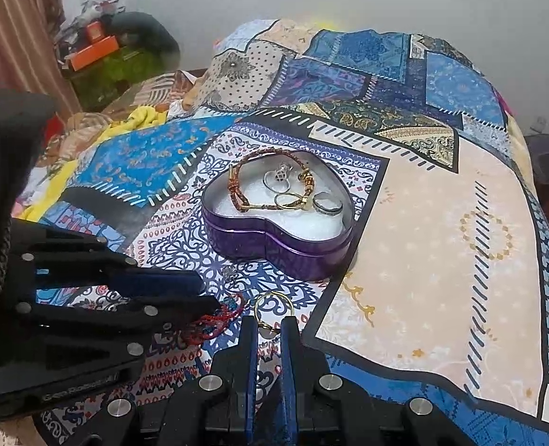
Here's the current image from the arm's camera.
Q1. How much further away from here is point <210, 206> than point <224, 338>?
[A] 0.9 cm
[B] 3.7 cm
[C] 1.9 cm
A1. [B]

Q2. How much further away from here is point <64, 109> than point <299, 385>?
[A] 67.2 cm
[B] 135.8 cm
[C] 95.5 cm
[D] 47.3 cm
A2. [B]

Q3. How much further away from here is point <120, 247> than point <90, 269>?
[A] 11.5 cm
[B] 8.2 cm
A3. [B]

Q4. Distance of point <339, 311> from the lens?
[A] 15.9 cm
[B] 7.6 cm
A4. [A]

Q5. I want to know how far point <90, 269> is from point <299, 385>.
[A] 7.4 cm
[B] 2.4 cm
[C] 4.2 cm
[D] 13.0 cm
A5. [D]

